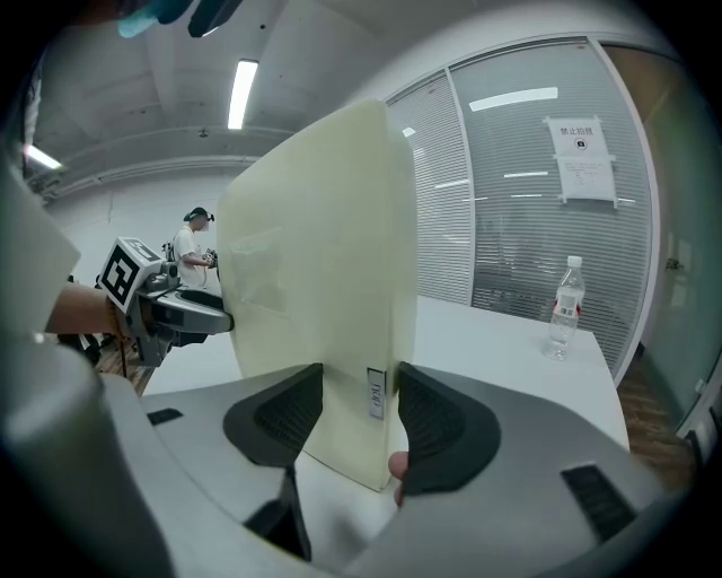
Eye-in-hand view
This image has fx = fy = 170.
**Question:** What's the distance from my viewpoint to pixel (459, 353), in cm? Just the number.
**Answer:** 34.5

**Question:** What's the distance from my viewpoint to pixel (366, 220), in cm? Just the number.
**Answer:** 7.4

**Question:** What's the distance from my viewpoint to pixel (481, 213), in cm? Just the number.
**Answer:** 87.0

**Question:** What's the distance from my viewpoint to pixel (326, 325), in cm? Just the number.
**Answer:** 9.7

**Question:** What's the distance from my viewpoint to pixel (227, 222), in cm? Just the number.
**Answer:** 13.7

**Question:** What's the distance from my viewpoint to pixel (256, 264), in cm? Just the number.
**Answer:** 12.0

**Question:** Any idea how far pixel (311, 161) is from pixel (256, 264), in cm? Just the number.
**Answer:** 8.4

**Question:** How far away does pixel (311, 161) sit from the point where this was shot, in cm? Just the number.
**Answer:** 8.2

